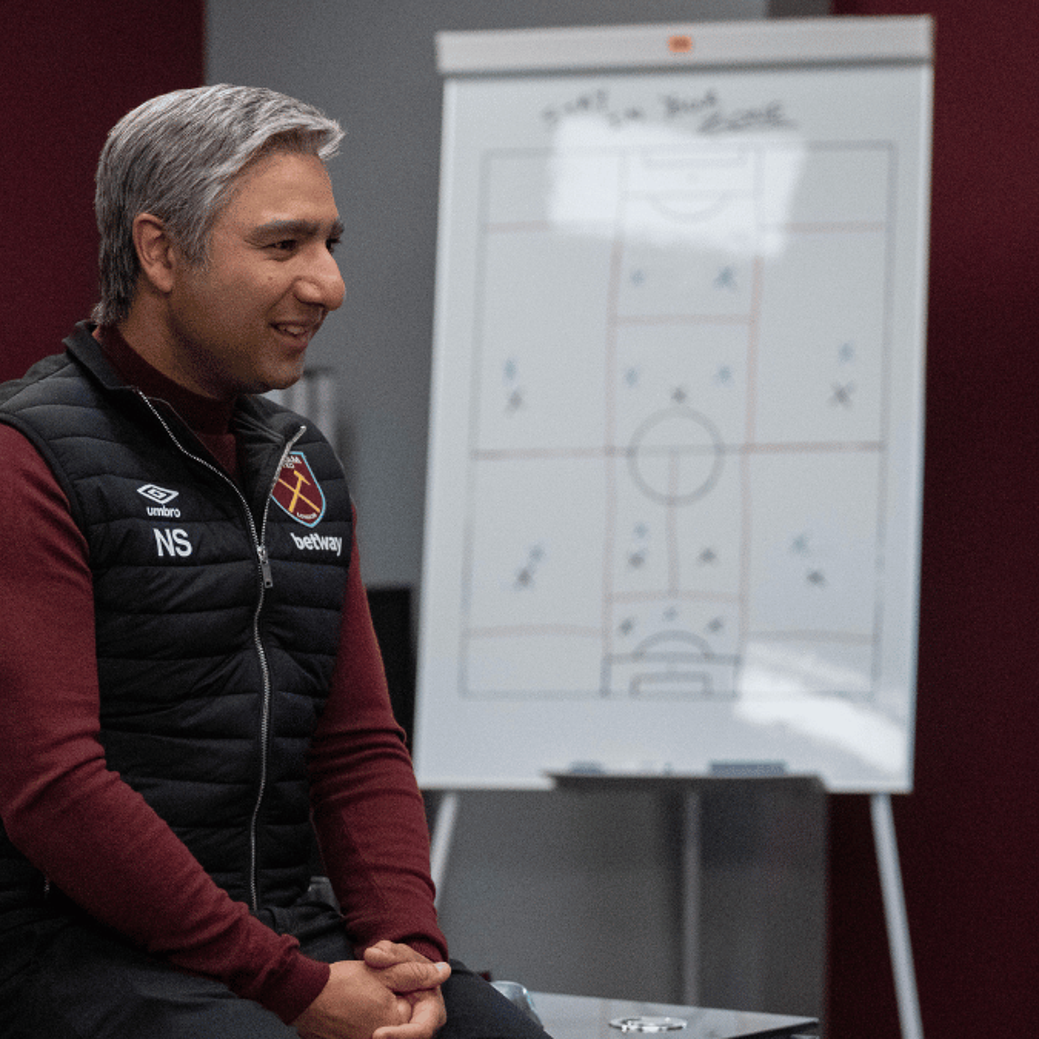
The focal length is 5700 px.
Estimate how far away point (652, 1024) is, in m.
5.95
